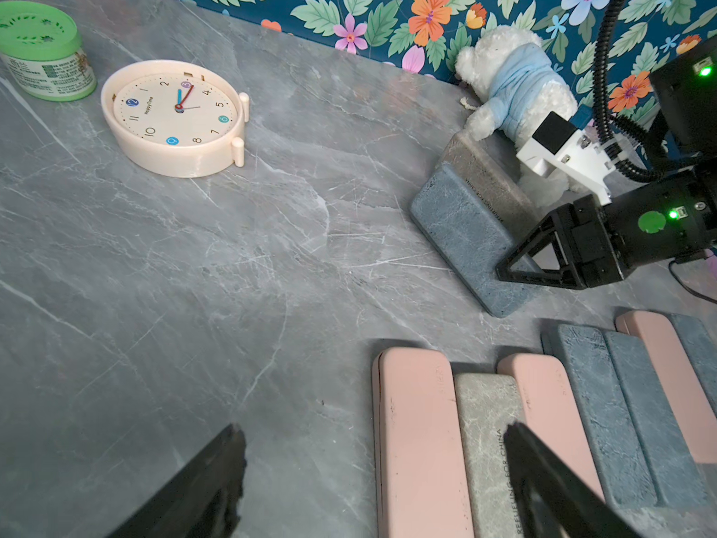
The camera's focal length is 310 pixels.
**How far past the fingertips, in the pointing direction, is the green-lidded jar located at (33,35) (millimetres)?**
277 mm

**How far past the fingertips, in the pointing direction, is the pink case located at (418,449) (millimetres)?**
91 mm

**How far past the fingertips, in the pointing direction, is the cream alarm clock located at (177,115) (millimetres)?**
283 mm

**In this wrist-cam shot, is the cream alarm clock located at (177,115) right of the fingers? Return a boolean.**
false

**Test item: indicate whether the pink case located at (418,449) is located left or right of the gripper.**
right

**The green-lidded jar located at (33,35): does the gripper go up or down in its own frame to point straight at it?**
up

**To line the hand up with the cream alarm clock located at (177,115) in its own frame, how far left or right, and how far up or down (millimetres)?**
left by 209 mm / up by 72 mm

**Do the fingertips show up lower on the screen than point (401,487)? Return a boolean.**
false

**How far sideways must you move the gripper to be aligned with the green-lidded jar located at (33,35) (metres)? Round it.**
left by 0.32 m

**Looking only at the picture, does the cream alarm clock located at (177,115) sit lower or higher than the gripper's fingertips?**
higher

